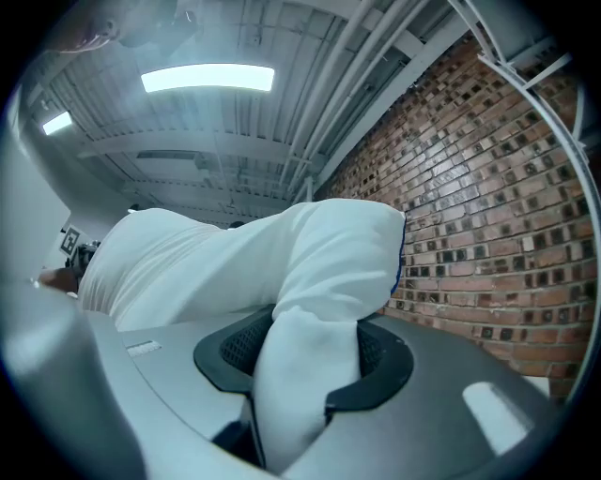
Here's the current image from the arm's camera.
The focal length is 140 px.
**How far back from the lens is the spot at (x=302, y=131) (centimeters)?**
Around 132.2 centimeters.

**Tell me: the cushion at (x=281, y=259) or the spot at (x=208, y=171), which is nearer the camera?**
Should be the cushion at (x=281, y=259).

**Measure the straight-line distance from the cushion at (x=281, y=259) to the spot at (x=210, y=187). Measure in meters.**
Looks like 3.844 meters.

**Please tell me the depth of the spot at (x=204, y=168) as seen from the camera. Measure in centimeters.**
Roughly 212.0 centimeters from the viewpoint.

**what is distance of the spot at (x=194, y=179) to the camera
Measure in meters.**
Around 2.300 meters.

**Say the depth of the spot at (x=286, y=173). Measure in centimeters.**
227.4 centimeters from the camera.

